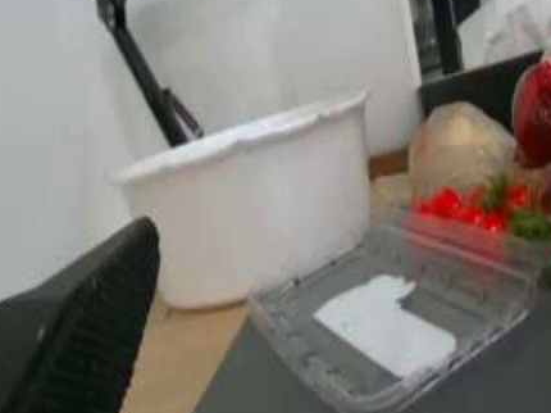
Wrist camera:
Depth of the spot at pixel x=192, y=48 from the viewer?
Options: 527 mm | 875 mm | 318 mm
875 mm
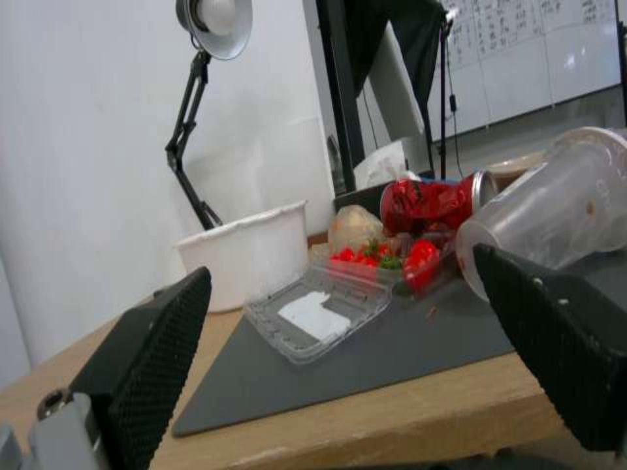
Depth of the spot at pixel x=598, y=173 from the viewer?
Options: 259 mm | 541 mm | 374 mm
259 mm
